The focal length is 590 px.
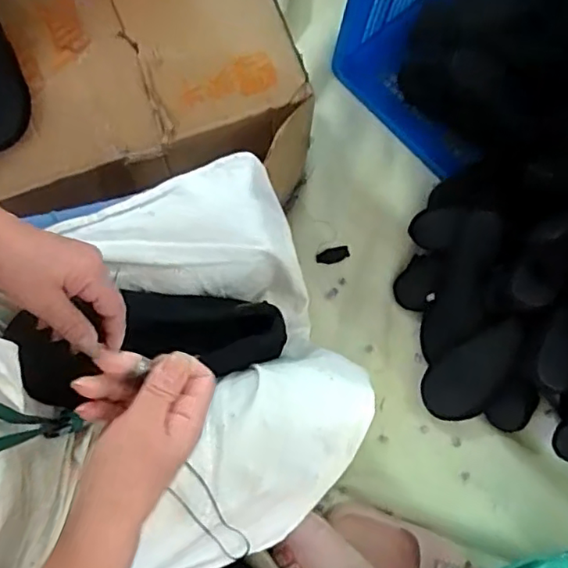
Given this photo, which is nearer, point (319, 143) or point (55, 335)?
point (55, 335)

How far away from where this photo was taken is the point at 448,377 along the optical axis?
918 mm

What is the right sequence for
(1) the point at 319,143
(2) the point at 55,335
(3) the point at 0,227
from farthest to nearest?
(1) the point at 319,143, (2) the point at 55,335, (3) the point at 0,227

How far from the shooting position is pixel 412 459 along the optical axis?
945 mm

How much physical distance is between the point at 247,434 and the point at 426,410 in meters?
0.523

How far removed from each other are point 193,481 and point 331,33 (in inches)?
33.20

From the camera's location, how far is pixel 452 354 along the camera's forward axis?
0.912 m

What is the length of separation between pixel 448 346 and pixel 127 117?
58.5cm

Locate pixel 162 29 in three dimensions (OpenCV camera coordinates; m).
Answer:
(-0.150, -0.315, 0.730)

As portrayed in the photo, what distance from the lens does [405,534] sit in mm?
885

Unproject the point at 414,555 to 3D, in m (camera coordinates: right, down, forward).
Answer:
(0.190, 0.398, 0.878)

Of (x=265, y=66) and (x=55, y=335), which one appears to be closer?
(x=55, y=335)

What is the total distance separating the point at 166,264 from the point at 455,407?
22.21 inches

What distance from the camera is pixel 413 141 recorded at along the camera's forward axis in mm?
1026

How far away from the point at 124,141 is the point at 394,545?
2.235ft

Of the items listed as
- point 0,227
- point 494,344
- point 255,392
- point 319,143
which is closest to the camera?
point 0,227

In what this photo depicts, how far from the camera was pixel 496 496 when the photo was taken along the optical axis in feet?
3.000

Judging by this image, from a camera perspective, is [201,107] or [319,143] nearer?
[201,107]

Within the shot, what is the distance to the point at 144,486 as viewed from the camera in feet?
1.210

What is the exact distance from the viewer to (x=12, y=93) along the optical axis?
0.715 m

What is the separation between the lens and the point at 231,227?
534 millimetres

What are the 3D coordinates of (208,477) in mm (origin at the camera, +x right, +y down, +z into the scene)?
(-63, 164, 496)

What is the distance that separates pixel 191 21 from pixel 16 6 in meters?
0.229
